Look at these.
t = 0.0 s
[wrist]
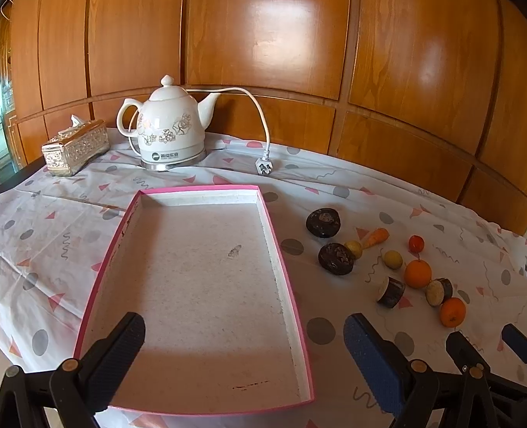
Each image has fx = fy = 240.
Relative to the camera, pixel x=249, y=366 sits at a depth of 0.167 m.
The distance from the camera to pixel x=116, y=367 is 0.063 m.
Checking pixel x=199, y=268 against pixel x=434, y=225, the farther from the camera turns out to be pixel x=434, y=225.
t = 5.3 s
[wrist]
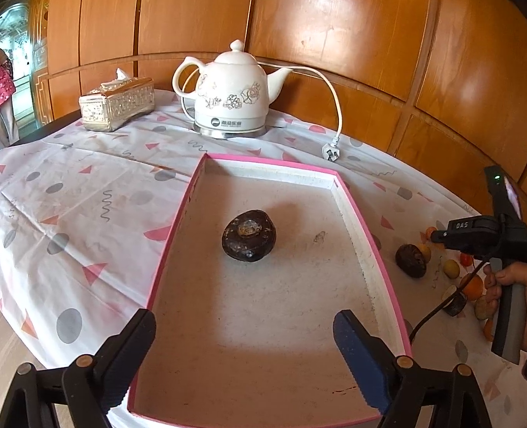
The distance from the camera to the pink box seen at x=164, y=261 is 0.167 m.
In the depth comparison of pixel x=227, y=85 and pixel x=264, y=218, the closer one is pixel x=264, y=218.
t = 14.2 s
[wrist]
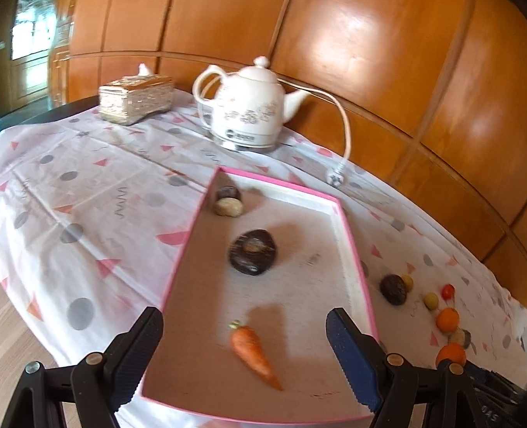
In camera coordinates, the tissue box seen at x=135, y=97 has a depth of 0.438 m.
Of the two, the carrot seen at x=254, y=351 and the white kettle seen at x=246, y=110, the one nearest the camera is the carrot.
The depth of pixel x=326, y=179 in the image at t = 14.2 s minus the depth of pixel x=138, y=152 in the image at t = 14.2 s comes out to 0.096 m.
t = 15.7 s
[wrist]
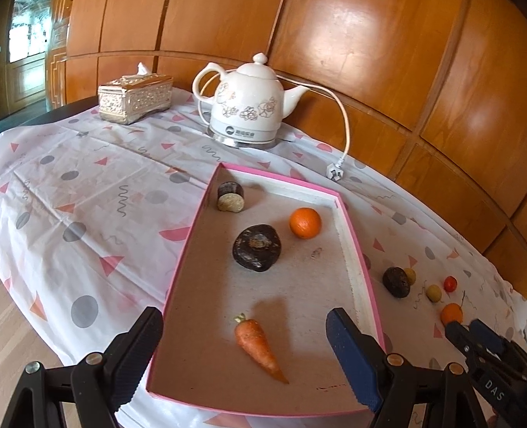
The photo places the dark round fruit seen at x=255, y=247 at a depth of 0.225 m.
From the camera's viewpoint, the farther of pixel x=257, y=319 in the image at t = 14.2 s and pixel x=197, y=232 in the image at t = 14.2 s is pixel x=197, y=232 in the image at t = 14.2 s.
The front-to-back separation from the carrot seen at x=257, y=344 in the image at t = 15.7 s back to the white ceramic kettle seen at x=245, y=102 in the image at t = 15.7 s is 0.254 m.
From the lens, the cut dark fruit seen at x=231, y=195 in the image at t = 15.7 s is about 0.279 m away.
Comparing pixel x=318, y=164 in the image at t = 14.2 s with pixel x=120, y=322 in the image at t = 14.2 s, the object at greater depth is pixel x=318, y=164 in the image at t = 14.2 s.
